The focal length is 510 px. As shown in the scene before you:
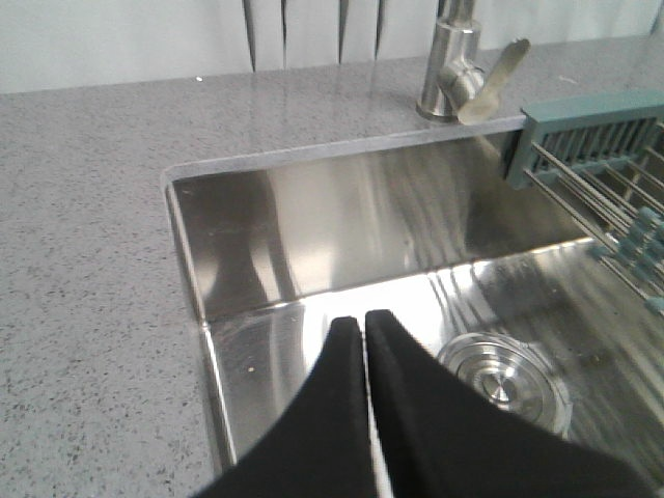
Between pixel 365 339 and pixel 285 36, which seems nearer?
pixel 365 339

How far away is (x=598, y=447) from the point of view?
46.0cm

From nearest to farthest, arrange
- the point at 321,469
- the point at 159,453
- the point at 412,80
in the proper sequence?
the point at 321,469 → the point at 159,453 → the point at 412,80

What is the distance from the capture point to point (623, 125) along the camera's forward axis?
0.548 meters

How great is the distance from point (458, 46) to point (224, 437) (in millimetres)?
398

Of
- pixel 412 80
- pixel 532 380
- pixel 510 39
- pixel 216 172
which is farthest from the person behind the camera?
pixel 510 39

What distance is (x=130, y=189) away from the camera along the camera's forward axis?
39.4 cm

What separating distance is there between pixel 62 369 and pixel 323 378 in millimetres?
239

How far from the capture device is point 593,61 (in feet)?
2.056

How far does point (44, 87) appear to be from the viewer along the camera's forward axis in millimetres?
502

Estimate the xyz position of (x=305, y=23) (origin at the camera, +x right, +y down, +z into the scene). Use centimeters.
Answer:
(-1.7, -21.6, 54.9)

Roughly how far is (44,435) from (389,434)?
0.755 feet

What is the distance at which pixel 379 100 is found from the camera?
1.729ft

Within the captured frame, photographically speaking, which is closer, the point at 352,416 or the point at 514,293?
the point at 352,416

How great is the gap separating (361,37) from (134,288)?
0.396m

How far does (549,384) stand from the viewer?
1.662 ft

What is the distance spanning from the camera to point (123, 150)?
1.417ft

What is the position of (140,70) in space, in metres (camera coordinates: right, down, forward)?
(-0.184, -0.158, 0.523)

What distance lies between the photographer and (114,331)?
29.5 centimetres

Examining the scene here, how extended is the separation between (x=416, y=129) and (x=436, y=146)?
2.9 cm

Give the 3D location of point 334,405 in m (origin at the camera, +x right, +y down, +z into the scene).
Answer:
(0.002, 0.027, 0.078)

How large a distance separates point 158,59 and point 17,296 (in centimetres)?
30.0

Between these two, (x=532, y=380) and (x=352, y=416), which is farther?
(x=532, y=380)
